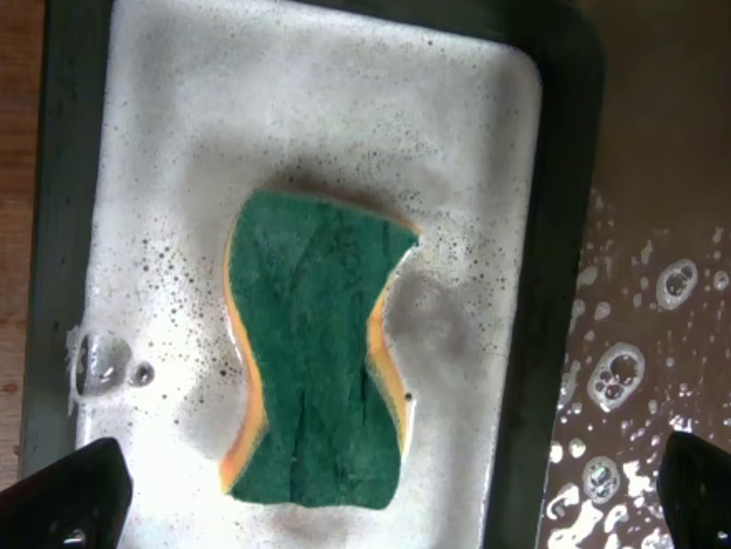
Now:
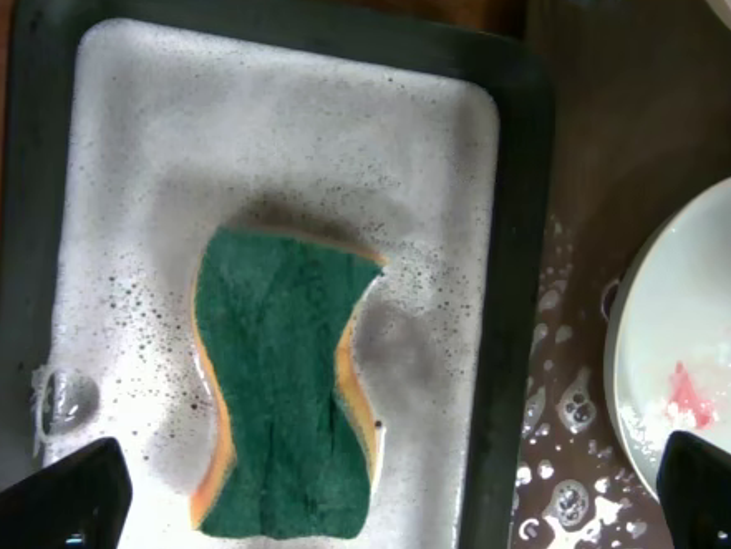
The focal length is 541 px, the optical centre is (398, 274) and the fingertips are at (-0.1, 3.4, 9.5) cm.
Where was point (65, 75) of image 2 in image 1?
[101, 32]
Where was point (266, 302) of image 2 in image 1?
[300, 268]
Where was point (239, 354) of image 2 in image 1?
[272, 320]
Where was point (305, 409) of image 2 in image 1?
[337, 377]
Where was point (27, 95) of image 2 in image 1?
[63, 51]
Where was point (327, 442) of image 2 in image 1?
[358, 411]
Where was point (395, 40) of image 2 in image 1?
out of view
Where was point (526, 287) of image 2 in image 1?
[566, 261]
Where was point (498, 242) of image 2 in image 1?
[536, 215]
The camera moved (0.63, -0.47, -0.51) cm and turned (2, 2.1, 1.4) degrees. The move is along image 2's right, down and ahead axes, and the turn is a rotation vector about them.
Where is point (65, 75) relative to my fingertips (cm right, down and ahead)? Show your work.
Match in image 1: (101, 32)
Lens distortion: small
Corrected for the turn = (101, 32) rotated by (-2, -2.1, -1.4) degrees = (74, 57)
Disparity in y = 57 - 75 = -18 px
Pixels from centre = 57 - 274 = -217 px
Depth = (focal length * move down - pixels from centre * move ahead) / disparity = (541 * (-0.47) - (-217) * (-0.51)) / (-18) = (-254.27 - 110.67) / (-18) = -364.94 / (-18) = 20.3 cm
Right of the camera ≈ -12.7 cm
Down from the camera ≈ -7.6 cm
From the fingertips = (right, down, depth) - fingertips = (-12.7, -7.6, 20.3) - (-0.1, 3.4, 9.5) = (-12.6, -11.0, 10.8) cm
Would the fingertips close on that exact spot? no
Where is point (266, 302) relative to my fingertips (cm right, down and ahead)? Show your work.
Match in image 1: (300, 268)
Lens distortion: small, but there's too little parallax to triangulate reliably
Estimated depth ≈ 19.6 cm
Right of the camera = (x - centre x) * depth / focal length = (266 - 398) * 19.6 / 541 = -4.8 cm
Down from the camera = (y - centre y) * depth / focal length = (302 - 274) * 19.6 / 541 = 1.0 cm
From the fingertips = (right, down, depth) - fingertips = (-4.8, 1.0, 19.6) - (-0.1, 3.4, 9.5) = (-4.7, -2.4, 10.1) cm
Would the fingertips close on that exact spot? no
